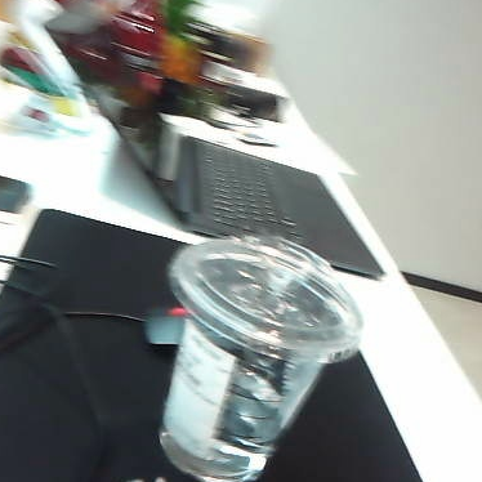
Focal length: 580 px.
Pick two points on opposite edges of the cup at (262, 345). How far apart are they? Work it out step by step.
Physical size ≈ 13.2 cm
Endpoints: (255, 478), (268, 237)
Apparent size = √((268 − 255)² + (478 − 237)²) = 241 px
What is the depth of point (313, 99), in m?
2.014
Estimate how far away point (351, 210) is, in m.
0.775
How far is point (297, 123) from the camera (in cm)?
123.8
